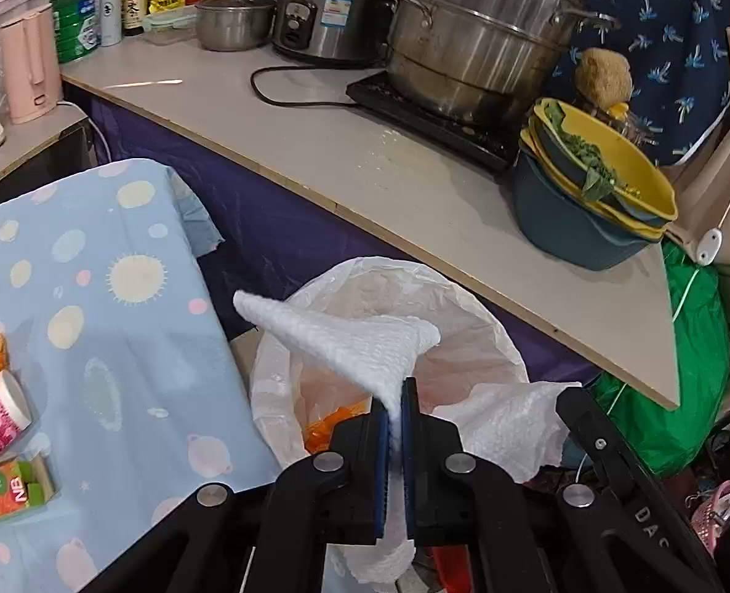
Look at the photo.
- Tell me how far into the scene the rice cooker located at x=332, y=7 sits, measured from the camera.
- approximately 54.6 cm
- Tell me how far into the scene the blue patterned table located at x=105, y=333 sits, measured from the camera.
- approximately 29.5 cm
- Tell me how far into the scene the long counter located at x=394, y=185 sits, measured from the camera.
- approximately 45.6 cm
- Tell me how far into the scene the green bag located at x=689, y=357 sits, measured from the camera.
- approximately 47.2 cm
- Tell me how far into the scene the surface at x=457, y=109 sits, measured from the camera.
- approximately 50.0 cm
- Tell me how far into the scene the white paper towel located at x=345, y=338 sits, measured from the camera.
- approximately 13.0 cm
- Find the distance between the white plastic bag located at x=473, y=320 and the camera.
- approximately 38.0 cm
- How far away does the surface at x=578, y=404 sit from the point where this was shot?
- approximately 16.5 cm
